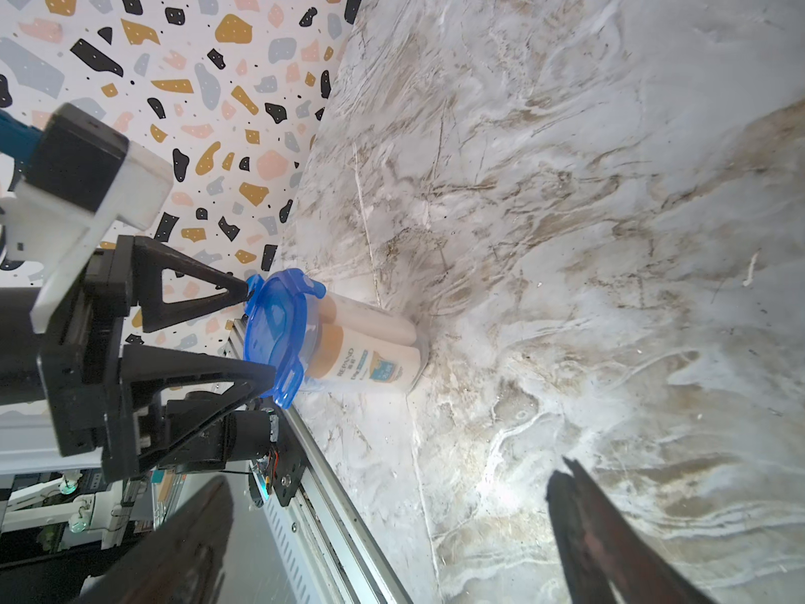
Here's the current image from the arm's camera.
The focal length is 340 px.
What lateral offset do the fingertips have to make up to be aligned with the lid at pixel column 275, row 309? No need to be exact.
0.09 metres to the left, roughly.
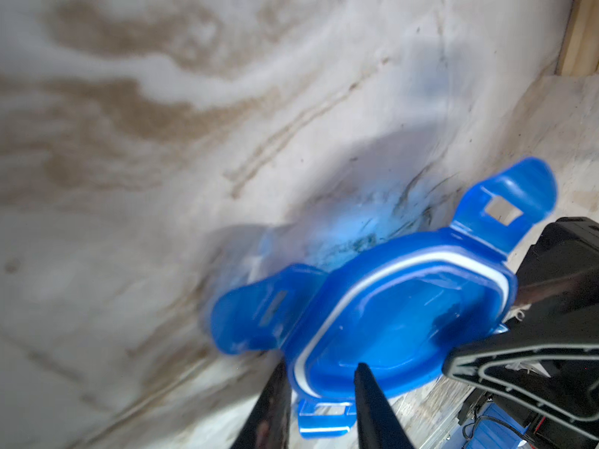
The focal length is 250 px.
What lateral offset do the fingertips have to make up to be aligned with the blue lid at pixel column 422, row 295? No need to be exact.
0.03 metres to the right, roughly.
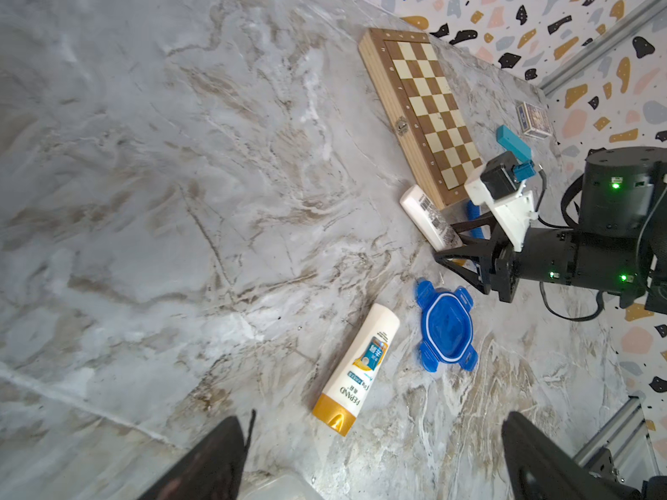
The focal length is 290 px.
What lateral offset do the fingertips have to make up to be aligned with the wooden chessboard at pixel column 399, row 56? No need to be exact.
0.03 metres to the right, roughly.
